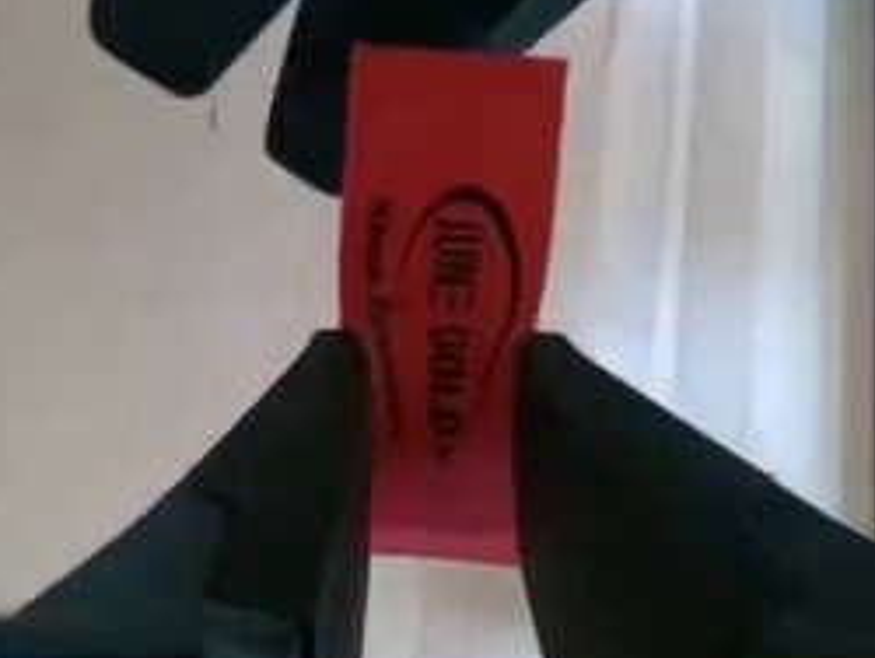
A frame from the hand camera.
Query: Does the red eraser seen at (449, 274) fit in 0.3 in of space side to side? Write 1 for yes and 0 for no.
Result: 0
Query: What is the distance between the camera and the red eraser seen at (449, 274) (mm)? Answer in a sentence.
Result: Relative to the camera, the red eraser seen at (449, 274) sits at a depth of 111 mm.
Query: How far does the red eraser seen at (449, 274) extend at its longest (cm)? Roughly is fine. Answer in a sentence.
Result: A ruler laid along the red eraser seen at (449, 274) would read about 5 cm.
